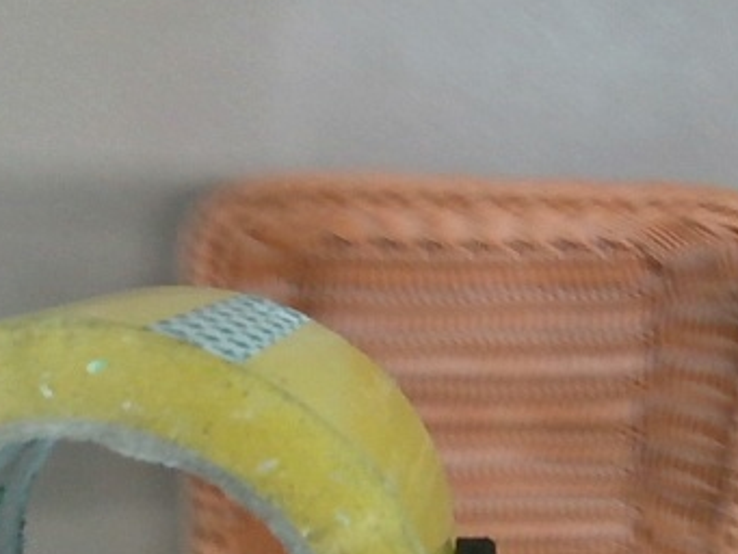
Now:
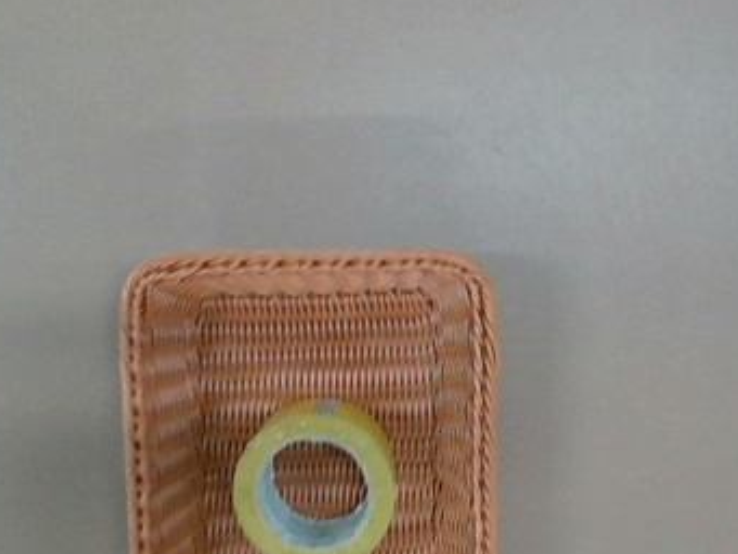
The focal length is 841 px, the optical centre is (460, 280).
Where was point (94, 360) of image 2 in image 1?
hidden
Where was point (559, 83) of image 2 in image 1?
out of view
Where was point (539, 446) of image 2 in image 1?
out of view
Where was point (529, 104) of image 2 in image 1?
out of view
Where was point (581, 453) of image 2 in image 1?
out of view
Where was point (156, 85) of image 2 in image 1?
out of view
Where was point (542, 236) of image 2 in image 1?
out of view
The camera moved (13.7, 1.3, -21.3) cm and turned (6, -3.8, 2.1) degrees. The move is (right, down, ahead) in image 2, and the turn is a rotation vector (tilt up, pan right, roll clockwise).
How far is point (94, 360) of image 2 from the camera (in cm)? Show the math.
Same point in image 1: hidden, so can't triangulate
Depth ≈ 59.8 cm
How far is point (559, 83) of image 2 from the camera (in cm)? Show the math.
Same point in image 1: out of view, so can't triangulate
Depth ≈ 59.5 cm
